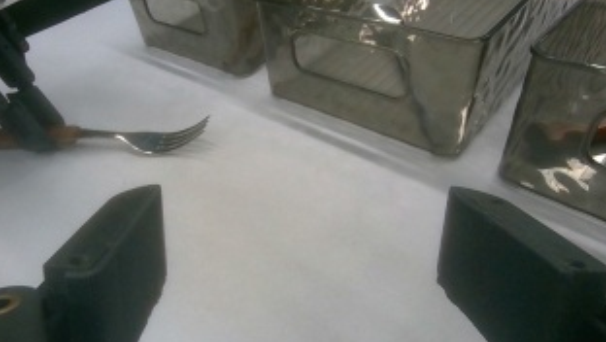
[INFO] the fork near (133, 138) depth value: 295 millimetres
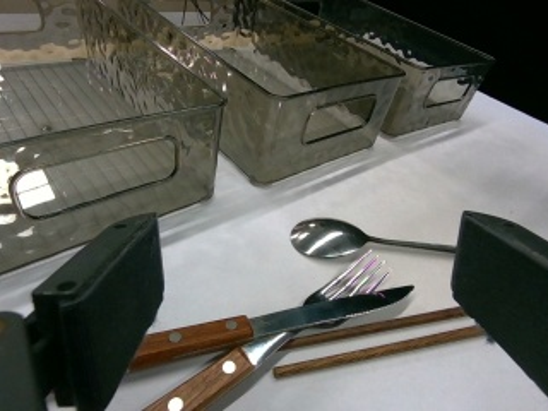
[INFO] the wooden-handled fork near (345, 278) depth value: 234 millimetres
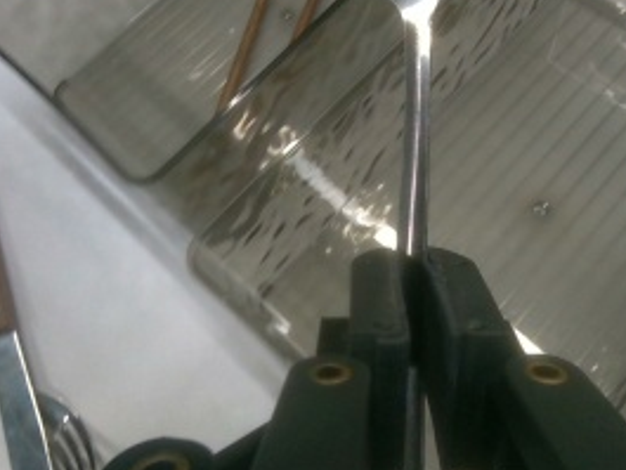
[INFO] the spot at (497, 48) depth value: 275 millimetres
